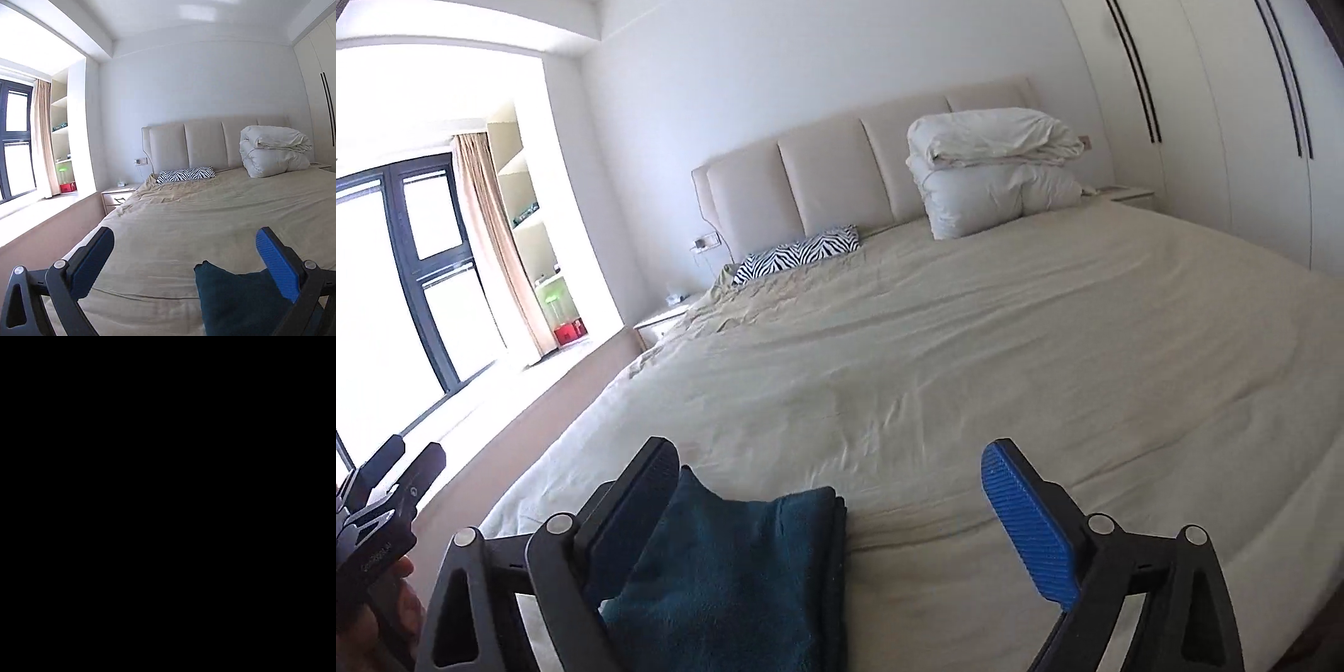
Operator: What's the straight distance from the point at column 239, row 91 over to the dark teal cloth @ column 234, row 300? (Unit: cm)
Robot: 234 cm
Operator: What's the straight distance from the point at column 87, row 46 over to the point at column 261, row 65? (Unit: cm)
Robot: 246 cm
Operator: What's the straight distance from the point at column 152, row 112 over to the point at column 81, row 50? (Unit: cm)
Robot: 147 cm
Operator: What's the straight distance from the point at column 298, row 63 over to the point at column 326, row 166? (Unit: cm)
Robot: 167 cm
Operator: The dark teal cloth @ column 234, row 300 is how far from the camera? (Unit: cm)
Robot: 23 cm
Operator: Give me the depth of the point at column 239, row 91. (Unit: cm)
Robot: 201 cm
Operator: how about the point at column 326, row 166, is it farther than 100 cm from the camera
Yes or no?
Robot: Yes
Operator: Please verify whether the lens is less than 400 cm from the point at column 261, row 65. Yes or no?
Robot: Yes
